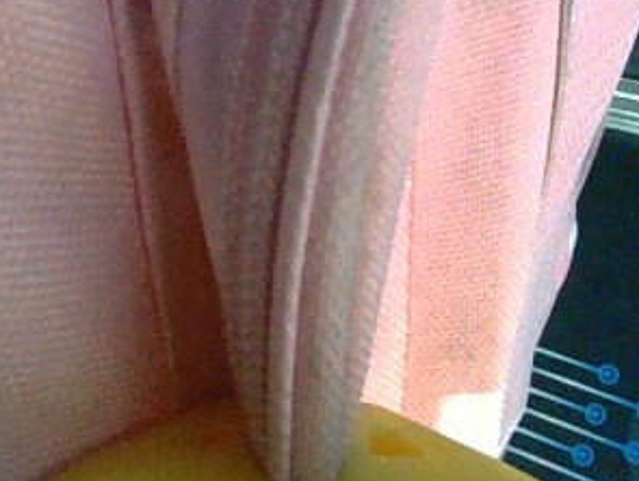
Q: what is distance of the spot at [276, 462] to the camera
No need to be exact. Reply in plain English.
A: From where the picture was taken, the spot at [276, 462] is about 8 centimetres away.
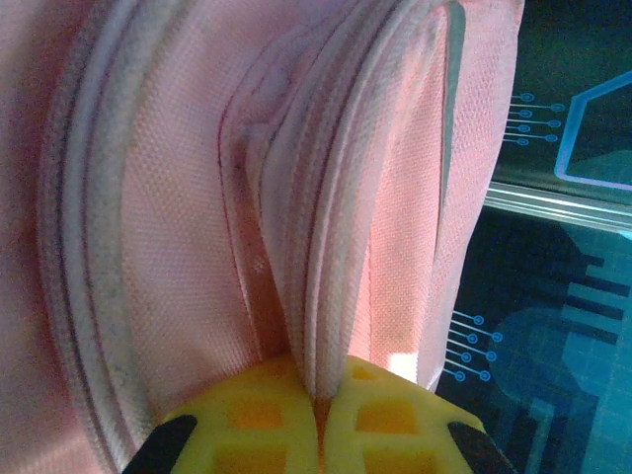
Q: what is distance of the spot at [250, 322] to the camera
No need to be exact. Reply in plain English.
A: From where the picture was taken, the spot at [250, 322] is about 8 centimetres away.
